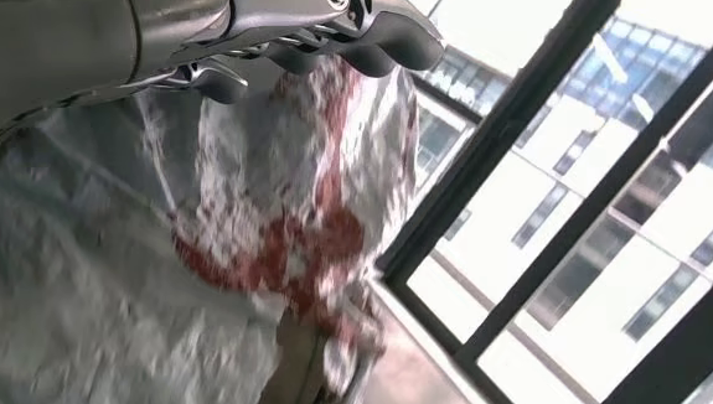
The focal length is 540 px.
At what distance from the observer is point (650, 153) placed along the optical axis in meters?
2.568

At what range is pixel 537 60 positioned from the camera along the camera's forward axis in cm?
277.7

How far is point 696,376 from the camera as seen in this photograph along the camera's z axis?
2.314 meters

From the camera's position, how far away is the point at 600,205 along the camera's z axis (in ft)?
8.724
